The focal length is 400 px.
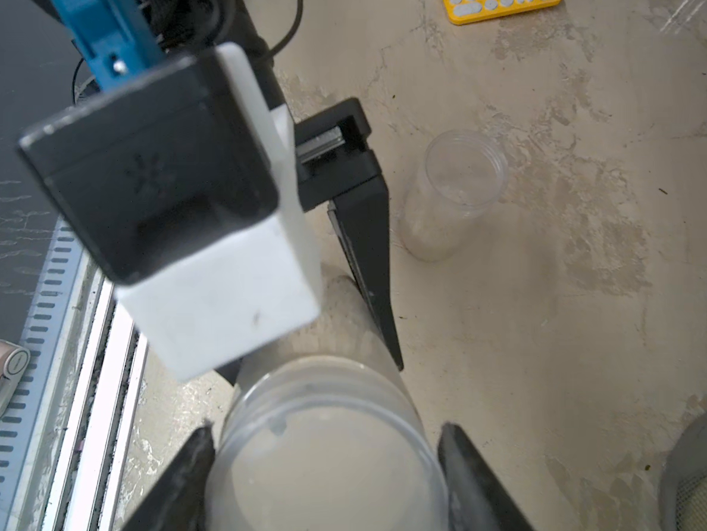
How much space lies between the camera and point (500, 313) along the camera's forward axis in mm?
402

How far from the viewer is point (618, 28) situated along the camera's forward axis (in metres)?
0.51

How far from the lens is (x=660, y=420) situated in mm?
382

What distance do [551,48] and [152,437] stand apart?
593 mm

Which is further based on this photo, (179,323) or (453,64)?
(453,64)

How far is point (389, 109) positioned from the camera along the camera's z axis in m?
0.46

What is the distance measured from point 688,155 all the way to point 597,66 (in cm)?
13.5

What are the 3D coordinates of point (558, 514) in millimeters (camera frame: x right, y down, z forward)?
(164, 186, 357)

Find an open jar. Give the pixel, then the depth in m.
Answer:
(453, 198), 0.299 m

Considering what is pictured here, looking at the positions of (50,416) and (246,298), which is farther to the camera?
(50,416)

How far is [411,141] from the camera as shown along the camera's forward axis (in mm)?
453

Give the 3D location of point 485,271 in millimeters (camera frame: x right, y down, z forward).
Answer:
(129, 4, 413)

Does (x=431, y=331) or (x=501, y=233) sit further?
(x=501, y=233)

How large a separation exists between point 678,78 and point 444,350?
41.8cm

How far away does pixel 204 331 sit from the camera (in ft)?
0.22

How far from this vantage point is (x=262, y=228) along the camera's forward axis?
2.39 inches

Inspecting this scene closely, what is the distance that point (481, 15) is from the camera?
495 millimetres
